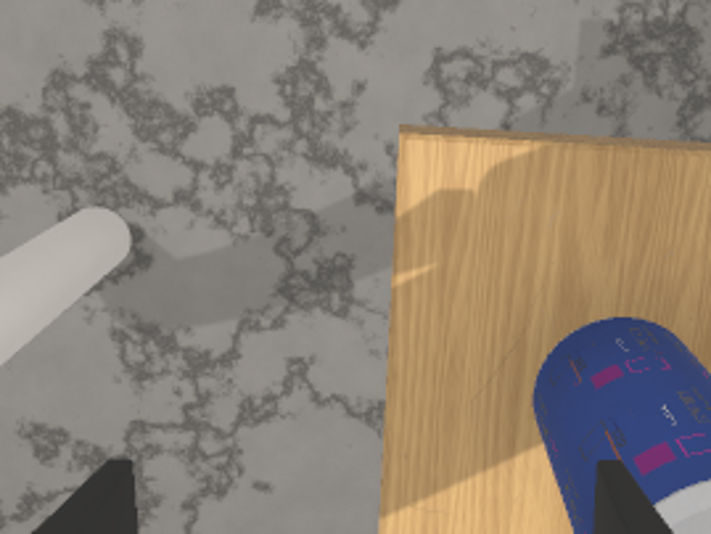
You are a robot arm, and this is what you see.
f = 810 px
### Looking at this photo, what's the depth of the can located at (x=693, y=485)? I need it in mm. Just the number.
195

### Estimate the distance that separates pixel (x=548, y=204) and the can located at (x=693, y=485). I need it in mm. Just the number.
127

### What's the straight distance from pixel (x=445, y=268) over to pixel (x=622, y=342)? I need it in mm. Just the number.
70

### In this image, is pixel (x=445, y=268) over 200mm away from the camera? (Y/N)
Y.

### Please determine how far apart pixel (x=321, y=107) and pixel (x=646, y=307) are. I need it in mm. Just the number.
864

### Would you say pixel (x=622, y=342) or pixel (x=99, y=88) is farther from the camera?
pixel (x=99, y=88)

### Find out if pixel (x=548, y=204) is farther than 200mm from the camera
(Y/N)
Y.

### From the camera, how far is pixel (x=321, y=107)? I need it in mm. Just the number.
1121

